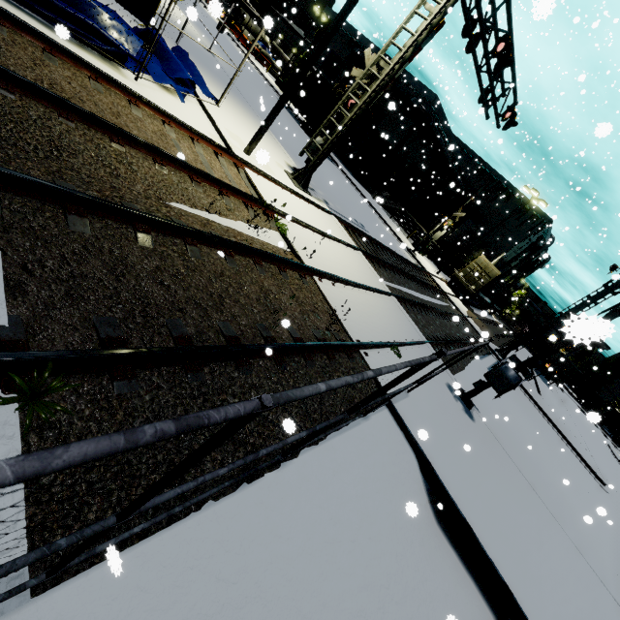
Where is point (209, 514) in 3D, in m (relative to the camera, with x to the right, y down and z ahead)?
(-0.85, 1.73, 2.62)

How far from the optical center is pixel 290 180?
1202 cm

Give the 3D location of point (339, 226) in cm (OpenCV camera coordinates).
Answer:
(123, -348, 1287)

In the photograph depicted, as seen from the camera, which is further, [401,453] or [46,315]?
[401,453]

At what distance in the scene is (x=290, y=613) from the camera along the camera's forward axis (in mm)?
2584

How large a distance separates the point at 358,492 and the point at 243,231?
5.23 meters

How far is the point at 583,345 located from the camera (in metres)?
7.48

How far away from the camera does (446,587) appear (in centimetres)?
443

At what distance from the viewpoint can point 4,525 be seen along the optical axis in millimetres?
1737

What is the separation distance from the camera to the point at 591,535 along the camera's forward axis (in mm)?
10742

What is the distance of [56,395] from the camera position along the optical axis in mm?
2275

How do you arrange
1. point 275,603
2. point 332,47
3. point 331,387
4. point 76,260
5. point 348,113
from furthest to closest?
point 332,47 → point 348,113 → point 76,260 → point 275,603 → point 331,387

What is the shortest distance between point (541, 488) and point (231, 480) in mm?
11794

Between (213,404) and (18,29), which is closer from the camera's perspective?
(213,404)

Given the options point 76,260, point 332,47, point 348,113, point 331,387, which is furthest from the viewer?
point 332,47

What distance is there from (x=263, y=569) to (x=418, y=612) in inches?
95.7

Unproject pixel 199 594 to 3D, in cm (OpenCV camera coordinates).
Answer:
(-80, 204, 223)

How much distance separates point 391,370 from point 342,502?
280cm

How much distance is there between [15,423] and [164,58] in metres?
12.3

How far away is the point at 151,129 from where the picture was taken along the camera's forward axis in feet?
21.1

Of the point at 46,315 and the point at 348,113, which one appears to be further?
the point at 348,113

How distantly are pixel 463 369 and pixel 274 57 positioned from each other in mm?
69114

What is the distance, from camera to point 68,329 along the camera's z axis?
8.69ft
